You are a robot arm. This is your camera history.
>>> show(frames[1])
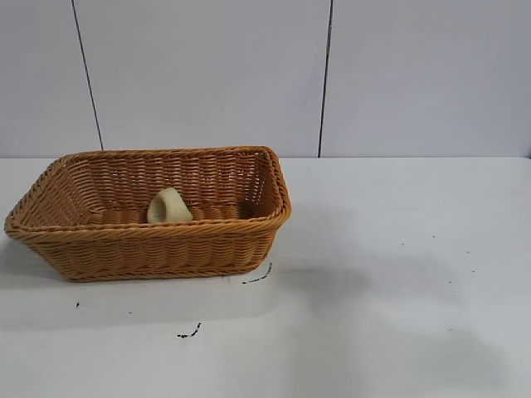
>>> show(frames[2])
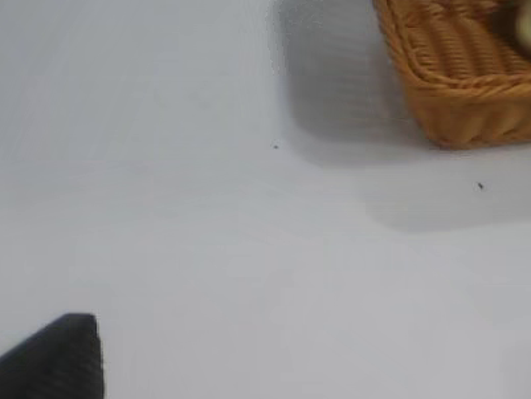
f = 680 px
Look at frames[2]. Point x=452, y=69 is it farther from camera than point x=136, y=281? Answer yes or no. yes
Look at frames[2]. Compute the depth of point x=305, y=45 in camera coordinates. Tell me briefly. The camera is 0.518 meters from point x=305, y=45.
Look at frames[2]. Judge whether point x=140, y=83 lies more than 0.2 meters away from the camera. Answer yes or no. yes
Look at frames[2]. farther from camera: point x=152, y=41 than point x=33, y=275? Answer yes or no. yes
